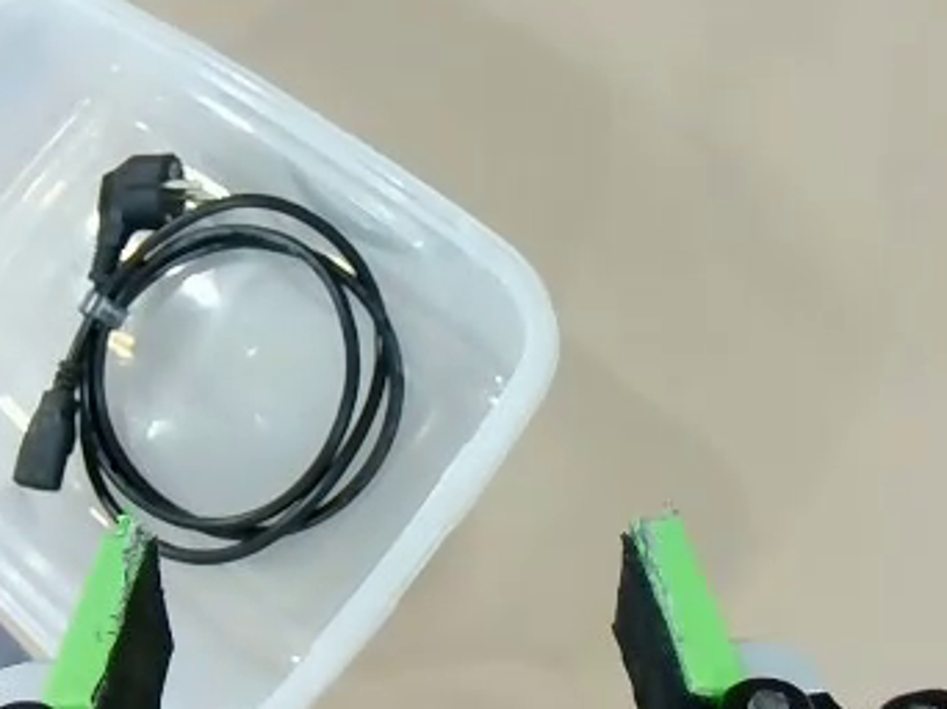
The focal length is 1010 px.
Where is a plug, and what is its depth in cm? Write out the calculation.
Position in the image: (148, 189)
Endpoints: (95, 243), (178, 157)
Apparent size = √((178 - 95)² + (243 - 157)²) = 120 px
Real size ≈ 5.6 cm
Depth = focal length · real size / apparent size = 1010 · 5.6 / 120 = 47.1 cm
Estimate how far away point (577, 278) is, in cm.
44.6
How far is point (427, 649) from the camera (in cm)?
41.2
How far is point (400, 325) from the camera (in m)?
0.449
